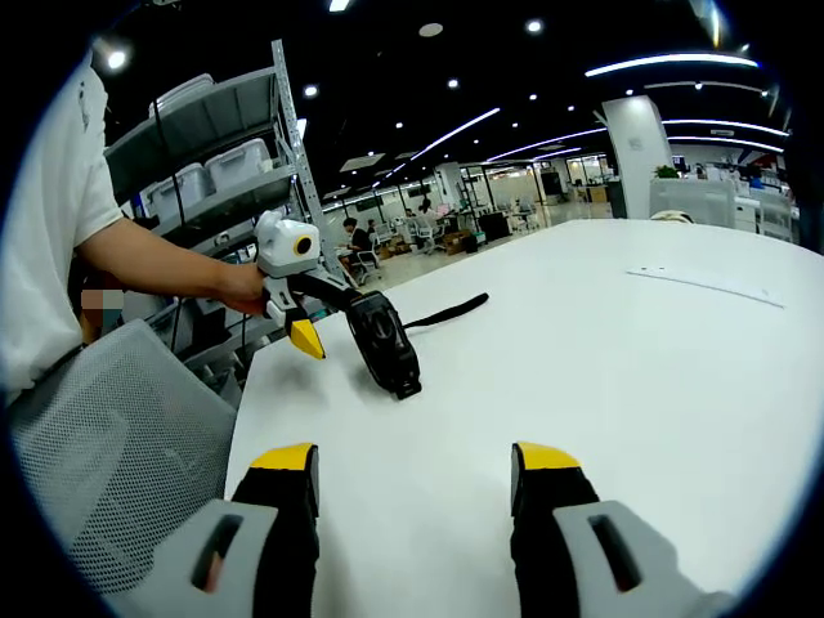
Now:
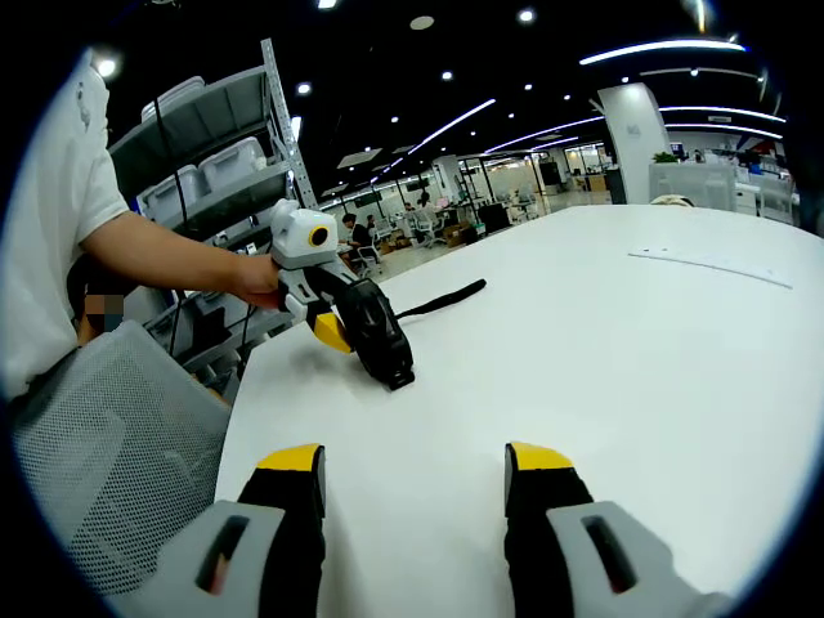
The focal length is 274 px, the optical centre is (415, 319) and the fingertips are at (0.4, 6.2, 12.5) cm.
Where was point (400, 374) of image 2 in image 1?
[408, 384]
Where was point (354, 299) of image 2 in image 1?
[365, 311]
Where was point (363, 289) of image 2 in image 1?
[375, 302]
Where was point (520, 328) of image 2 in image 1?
[522, 343]
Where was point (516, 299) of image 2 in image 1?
[519, 312]
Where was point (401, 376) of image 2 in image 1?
[409, 386]
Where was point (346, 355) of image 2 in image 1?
[353, 364]
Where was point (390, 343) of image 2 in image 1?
[399, 354]
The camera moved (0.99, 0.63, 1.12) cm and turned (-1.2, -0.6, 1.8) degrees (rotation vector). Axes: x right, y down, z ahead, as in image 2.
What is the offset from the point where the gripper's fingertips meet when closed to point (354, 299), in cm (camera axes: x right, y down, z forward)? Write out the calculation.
Match in image 1: (365, 311)
Lens distortion: small
Corrected for the turn = (365, 311) rotated by (1.2, 0.6, -1.8) degrees = (368, 307)
Shift in x = 368 - 354 = 14 px
Pixels from centre = 368 - 415 = -47 px
Depth = (focal length · move right - pixels from centre · move ahead) / shift = (274 · 0.99 - (-47) · 1.12) / 14 = (271.26 - (-52.64)) / 14 = 323.9 / 14 = 23.1 cm
Right of the camera ≈ -5.3 cm
Down from the camera ≈ -1.8 cm
Offset = (right, down, depth) - fingertips = (-5.3, -1.8, 23.1) - (0.4, 6.2, 12.5) = (-5.7, -8.0, 10.6) cm
Between the fingers? no
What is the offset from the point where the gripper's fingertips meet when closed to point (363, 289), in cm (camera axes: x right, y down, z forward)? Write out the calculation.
Match in image 1: (375, 302)
Lens distortion: too large to triangulate
Depth ≈ 24.1 cm
Right of the camera ≈ -4.7 cm
Down from the camera ≈ -2.8 cm
Offset = (right, down, depth) - fingertips = (-4.7, -2.8, 24.1) - (0.4, 6.2, 12.5) = (-5.1, -9.0, 11.6) cm
Between the fingers? no
